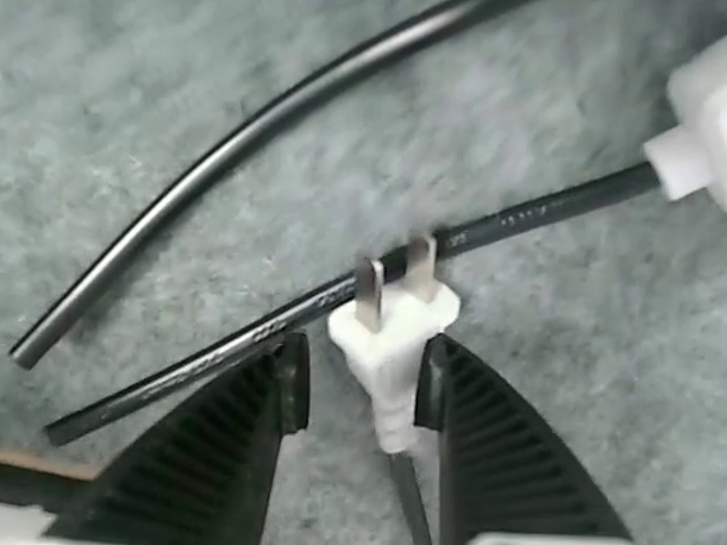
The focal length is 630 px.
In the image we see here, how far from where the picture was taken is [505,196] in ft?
0.378

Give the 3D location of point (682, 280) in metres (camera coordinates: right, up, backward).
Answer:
(0.062, -0.001, -0.123)

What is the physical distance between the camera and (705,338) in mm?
129

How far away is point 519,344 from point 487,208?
0.030m

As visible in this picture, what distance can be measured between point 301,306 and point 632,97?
71 mm

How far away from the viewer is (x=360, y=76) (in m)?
0.106

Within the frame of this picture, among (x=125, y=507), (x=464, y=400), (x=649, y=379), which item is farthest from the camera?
(x=649, y=379)

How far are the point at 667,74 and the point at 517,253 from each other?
40 millimetres

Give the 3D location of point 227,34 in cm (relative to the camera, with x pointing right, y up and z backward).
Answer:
(-2.3, 4.0, -10.4)

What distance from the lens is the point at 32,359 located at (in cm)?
12.7

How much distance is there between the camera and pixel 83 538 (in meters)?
0.078

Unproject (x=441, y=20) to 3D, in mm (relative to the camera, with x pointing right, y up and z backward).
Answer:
(12, 41, -100)

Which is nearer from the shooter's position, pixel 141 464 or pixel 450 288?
pixel 141 464

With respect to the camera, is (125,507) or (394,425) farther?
(394,425)

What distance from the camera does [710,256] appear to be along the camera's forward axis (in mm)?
121

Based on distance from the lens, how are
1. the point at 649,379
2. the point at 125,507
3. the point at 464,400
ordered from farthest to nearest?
1. the point at 649,379
2. the point at 464,400
3. the point at 125,507

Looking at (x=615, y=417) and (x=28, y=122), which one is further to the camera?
(x=615, y=417)

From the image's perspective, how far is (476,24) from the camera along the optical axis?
10.2 cm

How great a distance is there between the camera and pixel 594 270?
0.122 metres

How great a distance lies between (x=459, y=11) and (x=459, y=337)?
0.203 ft

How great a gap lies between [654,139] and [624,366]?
4.8 cm

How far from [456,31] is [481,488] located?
0.071 meters

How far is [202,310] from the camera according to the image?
0.126m
